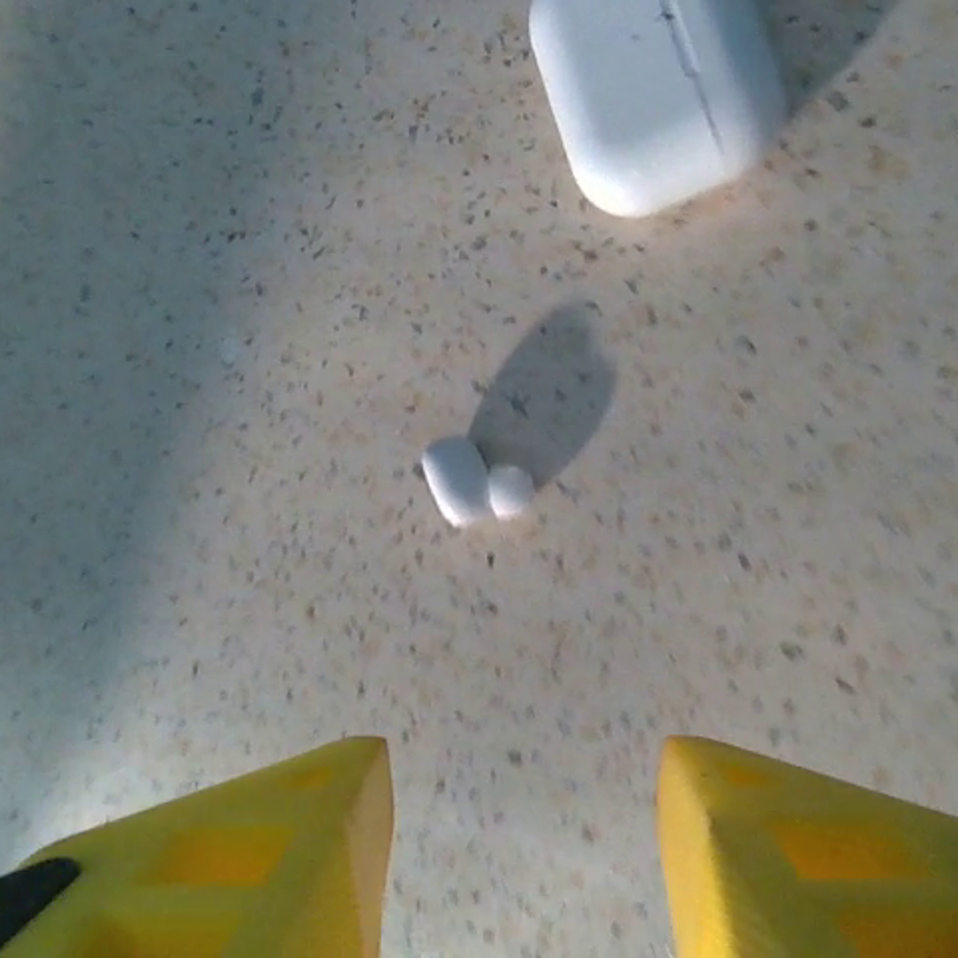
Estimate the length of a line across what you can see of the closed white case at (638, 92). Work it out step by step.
Actual span: about 4.4 cm
Endpoints: (555, 118), (773, 52)
Span in pixels = sqrt((773 - 555)^2 + (118 - 52)^2) = 228 px
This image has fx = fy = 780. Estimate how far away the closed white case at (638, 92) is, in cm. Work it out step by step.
Depth = focal length * actual span / span in pixels = 780 * 4.4 / 228 = 15.1 cm
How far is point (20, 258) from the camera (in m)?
0.261
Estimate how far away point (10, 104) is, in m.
0.262
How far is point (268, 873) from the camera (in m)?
0.062
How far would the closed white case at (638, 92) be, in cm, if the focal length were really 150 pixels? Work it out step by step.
Depth = focal length * actual span / span in pixels = 150 * 4.4 / 228 = 2.9 cm
